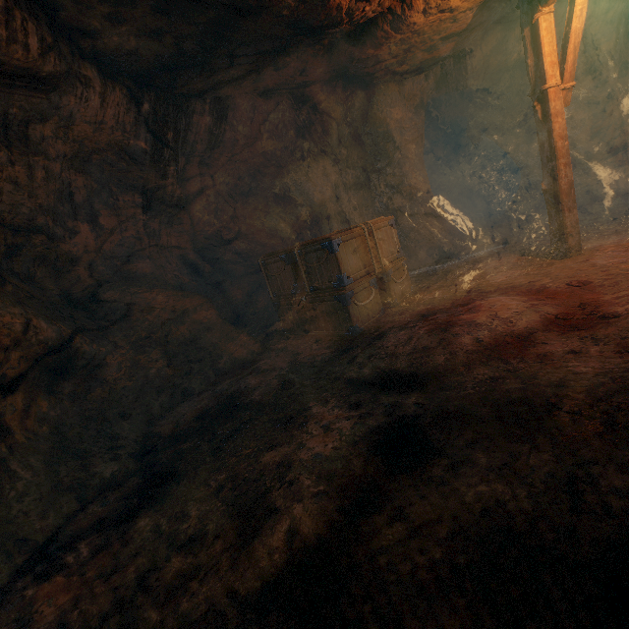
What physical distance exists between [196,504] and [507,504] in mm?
2259

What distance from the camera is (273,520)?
2.15 m

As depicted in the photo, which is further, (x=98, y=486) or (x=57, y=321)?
(x=57, y=321)

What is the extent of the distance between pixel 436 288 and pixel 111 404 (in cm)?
618

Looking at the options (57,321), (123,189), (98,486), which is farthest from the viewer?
(123,189)

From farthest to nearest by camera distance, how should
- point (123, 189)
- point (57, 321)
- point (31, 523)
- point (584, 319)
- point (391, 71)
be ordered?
point (391, 71), point (123, 189), point (57, 321), point (584, 319), point (31, 523)

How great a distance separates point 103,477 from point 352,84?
9703mm

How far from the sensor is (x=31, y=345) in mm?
3750

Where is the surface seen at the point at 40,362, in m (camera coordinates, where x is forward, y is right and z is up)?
(3.97, -3.46, -0.60)

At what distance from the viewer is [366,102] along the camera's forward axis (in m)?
8.55

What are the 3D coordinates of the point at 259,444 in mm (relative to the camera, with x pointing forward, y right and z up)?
(3111, -540, -1288)

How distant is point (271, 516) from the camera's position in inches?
86.3

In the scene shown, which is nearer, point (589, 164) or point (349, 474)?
point (349, 474)

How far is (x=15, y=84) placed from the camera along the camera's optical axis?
12.0 feet

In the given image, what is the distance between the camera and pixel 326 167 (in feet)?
30.3

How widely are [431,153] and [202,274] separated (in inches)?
576

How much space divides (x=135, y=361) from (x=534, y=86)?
8118 mm

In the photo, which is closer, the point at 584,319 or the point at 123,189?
the point at 584,319

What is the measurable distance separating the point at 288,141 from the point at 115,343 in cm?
659

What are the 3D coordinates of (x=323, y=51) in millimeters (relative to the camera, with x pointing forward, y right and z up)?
(6223, 185, 5202)

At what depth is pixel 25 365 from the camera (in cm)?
369

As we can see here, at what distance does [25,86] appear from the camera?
3.77 meters

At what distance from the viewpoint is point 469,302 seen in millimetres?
5020
